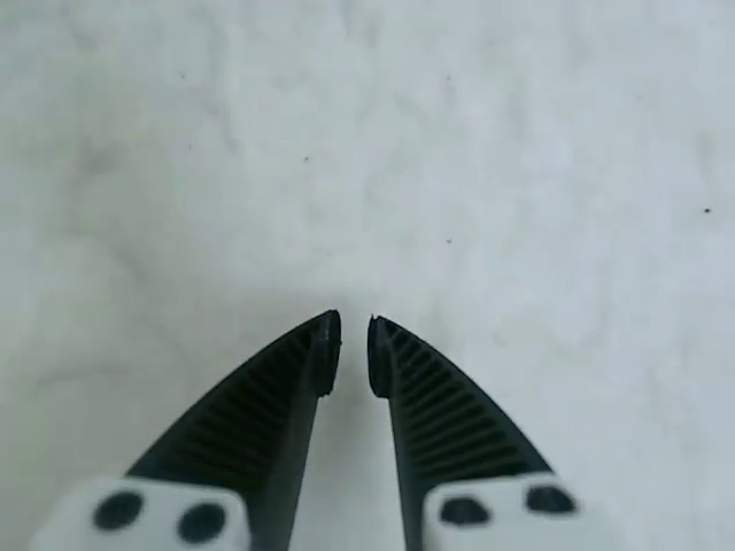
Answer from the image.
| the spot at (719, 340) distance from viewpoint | 13.3 centimetres |
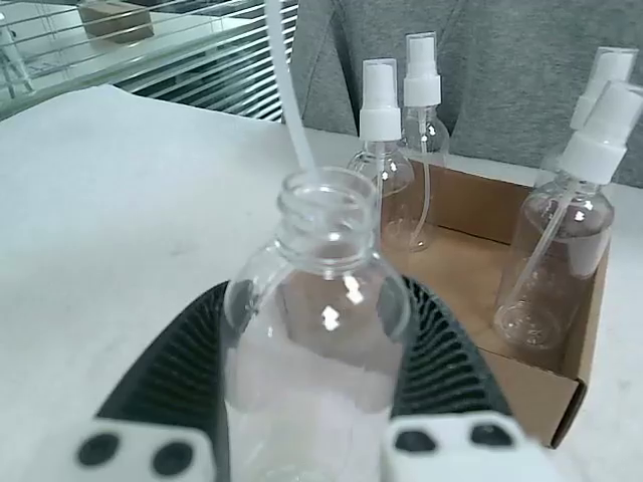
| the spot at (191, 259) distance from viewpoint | 39.8 centimetres |
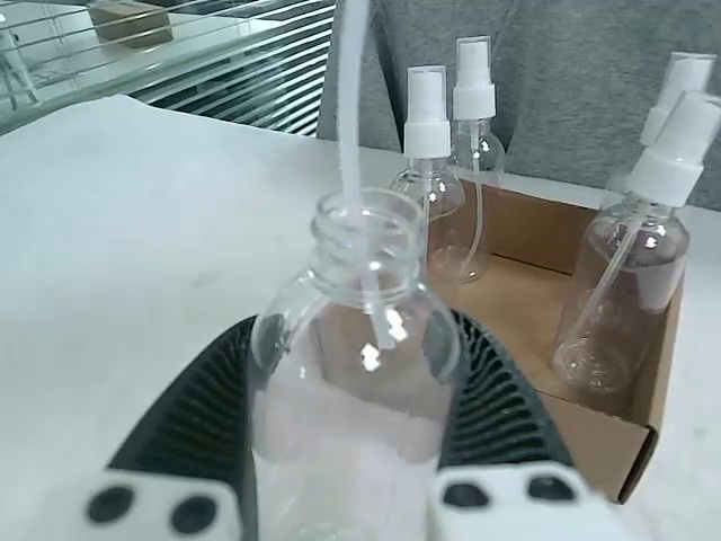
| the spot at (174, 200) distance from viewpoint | 51.9 centimetres |
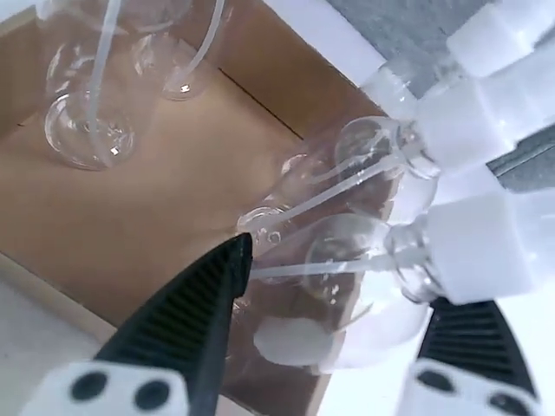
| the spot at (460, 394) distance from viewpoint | 7.5 centimetres |
